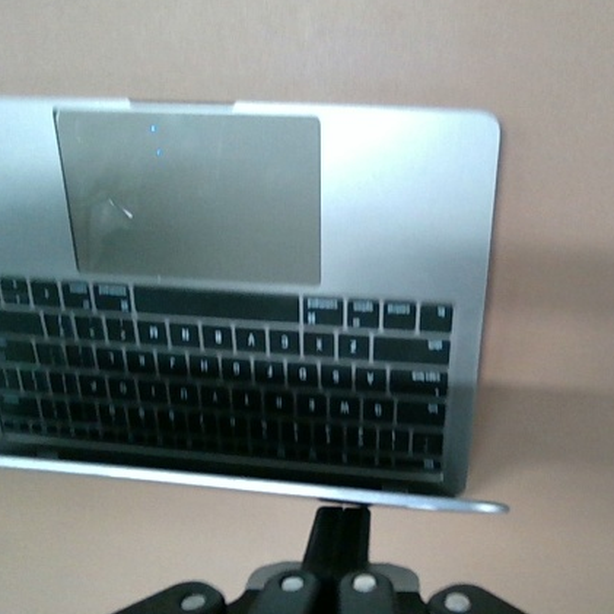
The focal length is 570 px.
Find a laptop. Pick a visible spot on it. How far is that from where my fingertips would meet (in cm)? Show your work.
Where the fingertips would meet: at (345, 541), depth ≈ 16.4 cm
Laptop: at (206, 293), depth ≈ 30.1 cm
Ahead = object depth − fingertip depth = 30.1 − 16.4 = 13.7 cm
Right of the fingertips ≈ -8.3 cm
Down from the fingertips ≈ -8.2 cm
Distance = √(ahead² + right² + down²) = √(13.7² + (-8.3)² + (-8.2)²) = 18.0 cm
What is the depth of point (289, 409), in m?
0.319
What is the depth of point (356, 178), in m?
0.273
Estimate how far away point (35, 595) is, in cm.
40.5
